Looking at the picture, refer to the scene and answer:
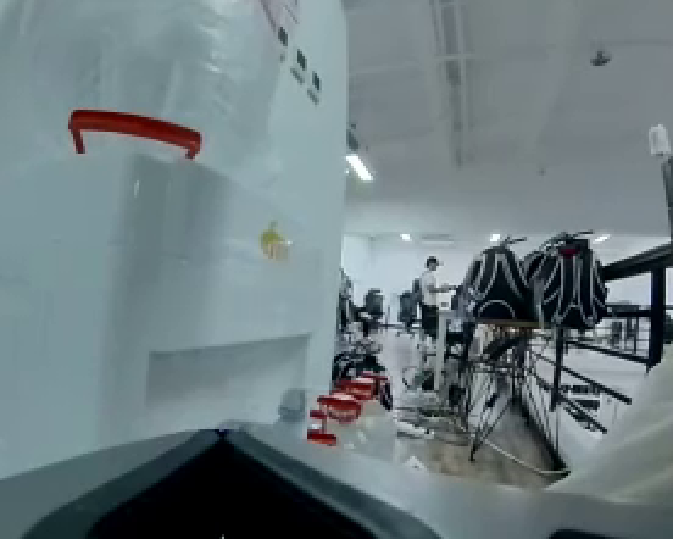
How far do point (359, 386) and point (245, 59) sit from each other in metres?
1.170

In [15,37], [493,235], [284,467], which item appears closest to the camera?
[284,467]

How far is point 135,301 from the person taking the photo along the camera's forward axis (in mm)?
149

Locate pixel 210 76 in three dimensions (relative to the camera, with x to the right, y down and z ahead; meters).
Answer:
(-0.106, -0.176, 0.292)

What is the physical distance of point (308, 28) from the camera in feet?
3.402

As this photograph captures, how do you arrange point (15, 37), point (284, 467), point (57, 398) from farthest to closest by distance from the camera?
1. point (15, 37)
2. point (57, 398)
3. point (284, 467)

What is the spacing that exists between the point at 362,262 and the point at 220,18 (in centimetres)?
562.7

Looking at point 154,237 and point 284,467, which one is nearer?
point 284,467

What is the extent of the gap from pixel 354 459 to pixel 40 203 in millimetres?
198

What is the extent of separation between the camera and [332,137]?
1.298m

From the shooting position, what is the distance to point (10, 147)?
9.46 inches

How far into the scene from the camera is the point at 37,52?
0.227m

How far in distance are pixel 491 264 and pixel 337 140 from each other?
1.588 m

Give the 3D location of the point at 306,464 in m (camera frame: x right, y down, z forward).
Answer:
(-0.005, 0.047, 0.084)

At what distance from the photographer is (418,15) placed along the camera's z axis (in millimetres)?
2972

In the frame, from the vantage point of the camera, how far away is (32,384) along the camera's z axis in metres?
0.148

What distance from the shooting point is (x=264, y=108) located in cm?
37.1

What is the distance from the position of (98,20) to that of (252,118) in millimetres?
176

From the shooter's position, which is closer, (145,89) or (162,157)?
(162,157)

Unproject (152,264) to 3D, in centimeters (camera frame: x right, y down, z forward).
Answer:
(-8.5, -0.2, 15.6)

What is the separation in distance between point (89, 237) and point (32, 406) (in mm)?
102

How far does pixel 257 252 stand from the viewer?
25.0 centimetres

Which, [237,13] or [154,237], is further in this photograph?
[237,13]
